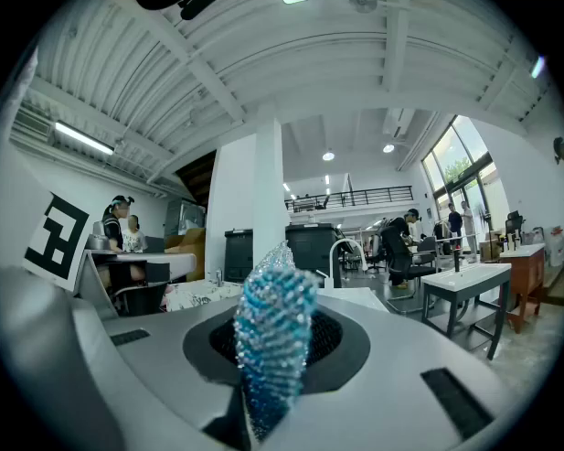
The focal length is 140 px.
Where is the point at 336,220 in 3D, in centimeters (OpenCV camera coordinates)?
(227.8, -19.0, 552.6)

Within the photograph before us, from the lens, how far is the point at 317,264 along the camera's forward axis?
125.3 centimetres

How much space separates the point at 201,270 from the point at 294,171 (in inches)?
213.44

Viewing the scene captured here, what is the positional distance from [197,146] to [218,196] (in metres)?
0.93

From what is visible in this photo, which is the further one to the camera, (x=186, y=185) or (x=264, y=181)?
(x=186, y=185)

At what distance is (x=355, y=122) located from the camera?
11.108 ft

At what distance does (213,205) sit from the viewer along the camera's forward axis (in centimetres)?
169.5

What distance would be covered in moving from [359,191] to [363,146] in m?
1.80

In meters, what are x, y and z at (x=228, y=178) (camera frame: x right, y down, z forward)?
(-0.813, -0.717, 1.987)

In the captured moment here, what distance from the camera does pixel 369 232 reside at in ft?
16.08

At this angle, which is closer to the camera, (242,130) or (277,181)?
(277,181)

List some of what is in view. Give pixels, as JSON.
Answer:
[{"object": "blue glittery mesh scrubber", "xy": [271, 351]}]

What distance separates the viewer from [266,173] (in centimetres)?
121.2

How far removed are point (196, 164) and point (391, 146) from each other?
626.8 cm

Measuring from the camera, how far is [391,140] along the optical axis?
3.81 m

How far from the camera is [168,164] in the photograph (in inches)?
80.93

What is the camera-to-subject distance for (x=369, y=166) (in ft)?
16.20

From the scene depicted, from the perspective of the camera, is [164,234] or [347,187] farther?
[347,187]
